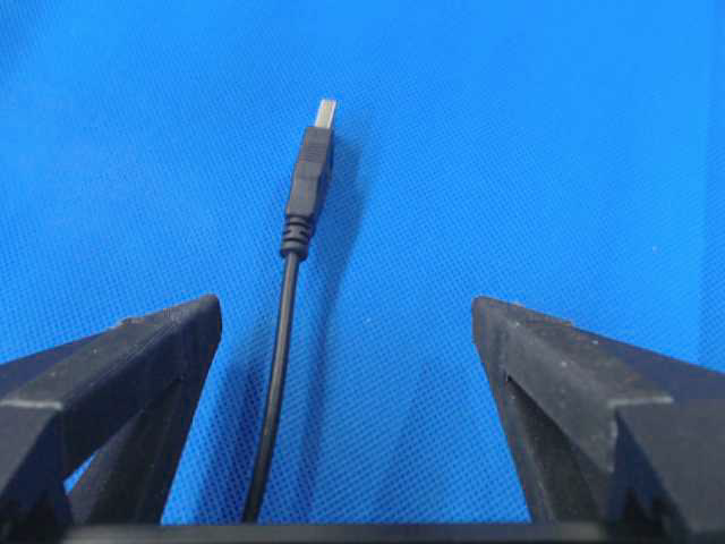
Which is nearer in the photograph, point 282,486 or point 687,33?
point 282,486

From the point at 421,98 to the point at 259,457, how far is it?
0.375ft

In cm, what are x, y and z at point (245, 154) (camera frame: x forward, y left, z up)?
(20.0, 3.1, 3.5)

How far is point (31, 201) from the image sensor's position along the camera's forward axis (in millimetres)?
191

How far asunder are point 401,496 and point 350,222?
0.230 feet

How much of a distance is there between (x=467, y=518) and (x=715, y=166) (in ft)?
0.390

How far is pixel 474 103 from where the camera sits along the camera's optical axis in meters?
0.211

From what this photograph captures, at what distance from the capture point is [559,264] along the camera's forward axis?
0.609ft

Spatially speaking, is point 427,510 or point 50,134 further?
point 50,134

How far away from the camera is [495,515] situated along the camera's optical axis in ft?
0.517

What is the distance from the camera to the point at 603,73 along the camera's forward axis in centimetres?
21.7

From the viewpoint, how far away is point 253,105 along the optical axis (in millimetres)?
208

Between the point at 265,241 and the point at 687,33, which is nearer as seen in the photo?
the point at 265,241

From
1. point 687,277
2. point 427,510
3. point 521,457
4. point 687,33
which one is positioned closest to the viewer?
point 521,457

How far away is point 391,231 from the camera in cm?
18.9

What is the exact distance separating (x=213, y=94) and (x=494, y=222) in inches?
3.45

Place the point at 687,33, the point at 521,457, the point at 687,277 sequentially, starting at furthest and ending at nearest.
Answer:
the point at 687,33 → the point at 687,277 → the point at 521,457

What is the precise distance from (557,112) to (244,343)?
110 mm

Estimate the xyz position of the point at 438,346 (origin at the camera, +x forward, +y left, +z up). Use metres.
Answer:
(0.175, -0.019, -0.015)

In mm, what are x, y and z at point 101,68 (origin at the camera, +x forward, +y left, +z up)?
(214, 74, 62)

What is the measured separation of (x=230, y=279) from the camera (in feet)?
0.599

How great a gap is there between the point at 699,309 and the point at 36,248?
0.539ft

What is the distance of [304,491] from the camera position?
0.159m
